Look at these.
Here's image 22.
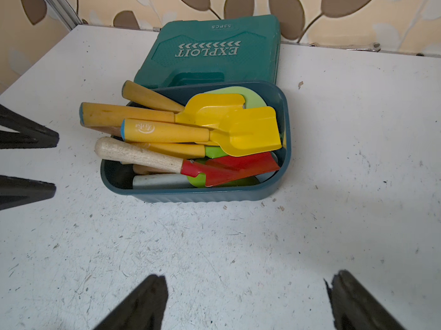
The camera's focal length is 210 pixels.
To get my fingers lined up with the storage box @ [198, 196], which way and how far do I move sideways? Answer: 60mm left.
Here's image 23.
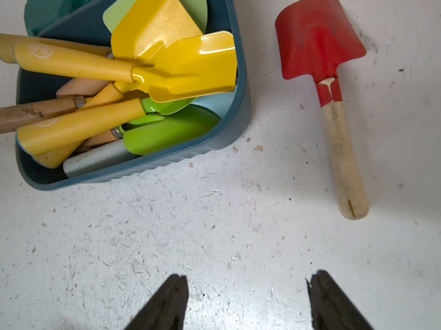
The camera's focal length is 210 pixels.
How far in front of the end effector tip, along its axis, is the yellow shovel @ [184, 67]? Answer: 164mm.
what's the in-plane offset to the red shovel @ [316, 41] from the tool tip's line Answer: 62mm right, 94mm up.
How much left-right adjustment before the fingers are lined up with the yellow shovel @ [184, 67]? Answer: 60mm left.
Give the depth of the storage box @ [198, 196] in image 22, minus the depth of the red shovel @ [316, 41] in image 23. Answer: 84mm.
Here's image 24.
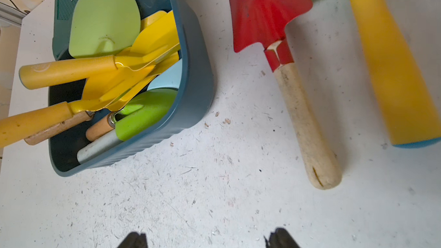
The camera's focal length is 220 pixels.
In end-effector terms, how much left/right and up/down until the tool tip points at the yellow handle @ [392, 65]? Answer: 116mm right, 56mm up.
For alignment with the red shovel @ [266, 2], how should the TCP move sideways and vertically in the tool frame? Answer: 53mm right, 88mm up.
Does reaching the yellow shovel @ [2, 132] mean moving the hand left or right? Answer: Left.
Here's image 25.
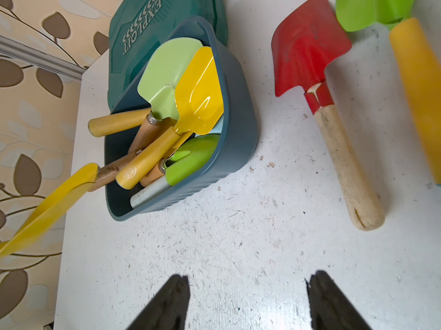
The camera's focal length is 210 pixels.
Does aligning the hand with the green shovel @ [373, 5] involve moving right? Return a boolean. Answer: True
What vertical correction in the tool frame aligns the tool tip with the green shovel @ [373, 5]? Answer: 116mm up.
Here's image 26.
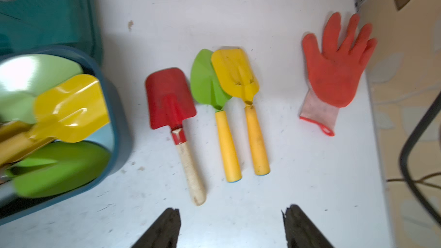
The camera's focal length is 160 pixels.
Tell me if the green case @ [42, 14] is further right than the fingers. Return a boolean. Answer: False
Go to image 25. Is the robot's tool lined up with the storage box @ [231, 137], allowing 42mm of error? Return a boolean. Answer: True
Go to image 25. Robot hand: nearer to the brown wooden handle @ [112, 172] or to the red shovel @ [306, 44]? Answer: The red shovel.
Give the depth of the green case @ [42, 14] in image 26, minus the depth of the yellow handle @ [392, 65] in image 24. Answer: 71mm.
